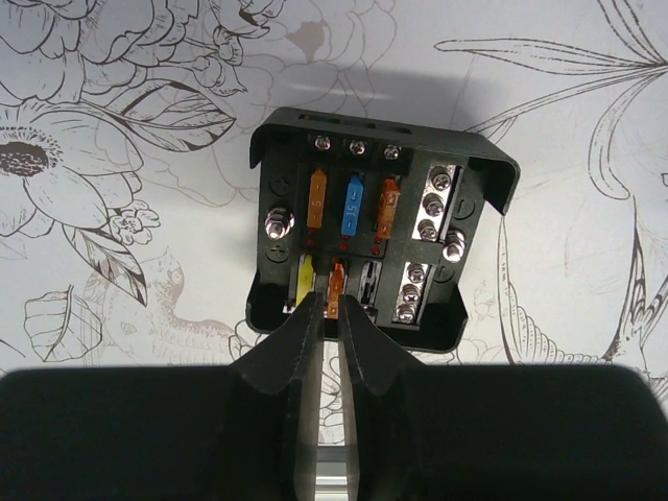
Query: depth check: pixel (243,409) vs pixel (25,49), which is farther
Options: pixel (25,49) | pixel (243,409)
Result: pixel (25,49)
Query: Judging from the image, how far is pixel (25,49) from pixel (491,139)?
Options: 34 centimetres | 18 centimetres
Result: 18 centimetres
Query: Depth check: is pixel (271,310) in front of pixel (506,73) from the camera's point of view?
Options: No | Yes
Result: No
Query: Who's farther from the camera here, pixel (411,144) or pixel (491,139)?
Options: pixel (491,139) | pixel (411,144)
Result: pixel (491,139)
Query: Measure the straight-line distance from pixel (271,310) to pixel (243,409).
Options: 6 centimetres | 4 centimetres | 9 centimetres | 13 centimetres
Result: 13 centimetres
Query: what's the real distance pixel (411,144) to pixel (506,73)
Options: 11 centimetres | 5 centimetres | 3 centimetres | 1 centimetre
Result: 5 centimetres
